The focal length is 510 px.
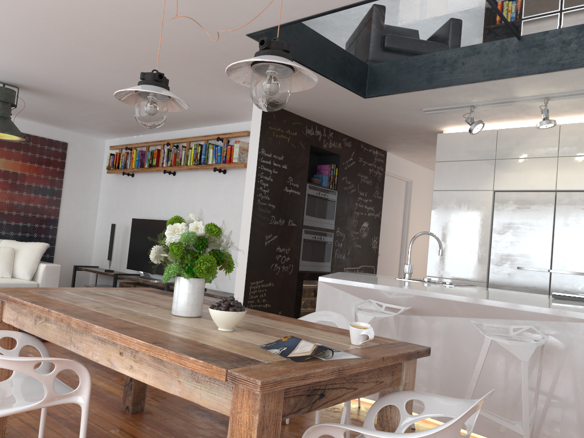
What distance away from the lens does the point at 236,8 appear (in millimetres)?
3126

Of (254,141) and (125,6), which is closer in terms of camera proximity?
(125,6)

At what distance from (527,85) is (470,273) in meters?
1.93

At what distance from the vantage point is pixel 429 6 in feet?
11.4

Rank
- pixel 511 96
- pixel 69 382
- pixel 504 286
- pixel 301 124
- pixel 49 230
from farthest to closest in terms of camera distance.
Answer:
pixel 49 230 > pixel 301 124 > pixel 504 286 > pixel 511 96 > pixel 69 382

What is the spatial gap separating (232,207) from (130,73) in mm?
1977

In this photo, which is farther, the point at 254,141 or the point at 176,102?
the point at 254,141

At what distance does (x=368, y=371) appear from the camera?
1725mm

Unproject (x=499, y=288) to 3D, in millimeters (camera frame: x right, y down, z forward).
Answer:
(1999, 668, 4876)

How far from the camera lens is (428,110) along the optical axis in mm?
4797

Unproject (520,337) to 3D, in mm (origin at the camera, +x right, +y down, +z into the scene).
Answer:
(1255, 650, 2778)

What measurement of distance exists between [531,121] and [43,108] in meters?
5.60

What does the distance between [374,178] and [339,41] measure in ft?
9.13

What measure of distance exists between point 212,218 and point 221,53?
2.67 m

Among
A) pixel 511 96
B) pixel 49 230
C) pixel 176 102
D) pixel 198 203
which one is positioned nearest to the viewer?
pixel 176 102

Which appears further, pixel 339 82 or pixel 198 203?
pixel 198 203

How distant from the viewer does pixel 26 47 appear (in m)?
4.17

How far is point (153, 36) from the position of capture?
3.68 meters

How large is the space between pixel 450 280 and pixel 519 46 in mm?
2381

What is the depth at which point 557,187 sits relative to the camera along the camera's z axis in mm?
4627

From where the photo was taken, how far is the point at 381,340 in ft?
6.71

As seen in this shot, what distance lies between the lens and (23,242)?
6.27 m

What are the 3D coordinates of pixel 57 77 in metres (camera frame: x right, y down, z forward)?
(-2.29, -1.38, 4.94)
